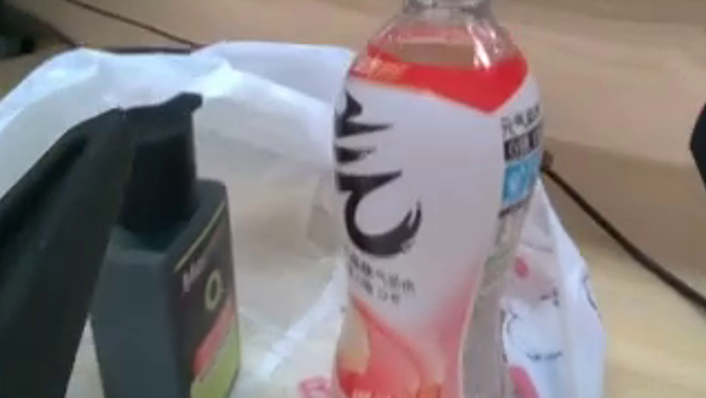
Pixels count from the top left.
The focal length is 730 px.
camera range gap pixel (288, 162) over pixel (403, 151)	19 cm.
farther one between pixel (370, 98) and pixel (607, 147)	Pixel (607, 147).
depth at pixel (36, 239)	9 cm.
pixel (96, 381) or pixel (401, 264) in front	Pixel (401, 264).
